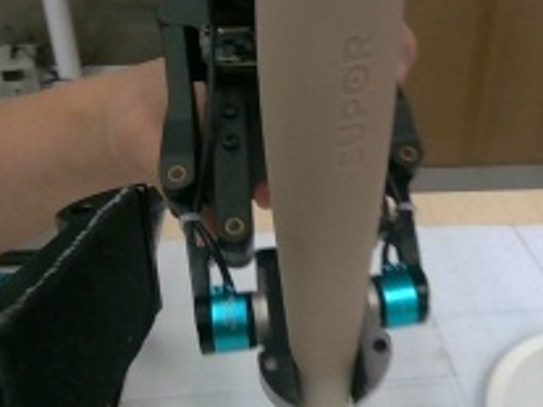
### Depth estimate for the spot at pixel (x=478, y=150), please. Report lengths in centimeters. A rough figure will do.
Its depth is about 194 cm.

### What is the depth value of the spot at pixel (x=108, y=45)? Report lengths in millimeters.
Maybe 2476 mm.

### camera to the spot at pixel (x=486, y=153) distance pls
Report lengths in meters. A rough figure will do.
Approximately 1.94 m.

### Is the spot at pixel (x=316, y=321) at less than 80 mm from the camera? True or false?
False.

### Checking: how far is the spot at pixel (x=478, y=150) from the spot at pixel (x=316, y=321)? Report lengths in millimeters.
Somewhere around 1971 mm.

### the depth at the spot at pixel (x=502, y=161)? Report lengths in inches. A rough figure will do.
The spot at pixel (x=502, y=161) sits about 77 in away.

